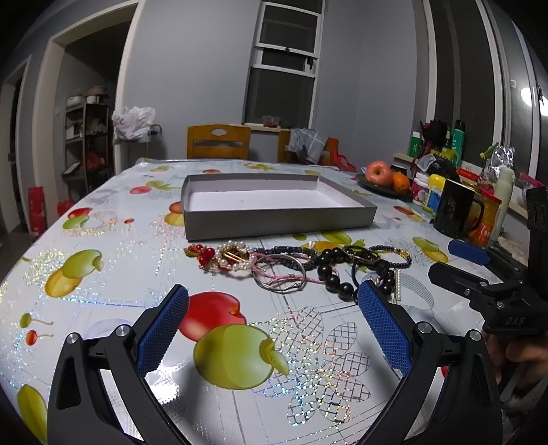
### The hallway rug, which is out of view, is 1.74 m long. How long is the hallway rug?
The hallway rug is 1.74 m long.

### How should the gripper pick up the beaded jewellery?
Grip one strand gently and lift slowly so the pieces don't tangle or snap.

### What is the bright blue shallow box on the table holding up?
The shallow box is white and grey, not bright blue, and it isn't holding anything up.

### Depth to the spot near (270, 201), please. In inches, please. Roughly is fine.
15 inches

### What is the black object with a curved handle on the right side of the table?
A black mug

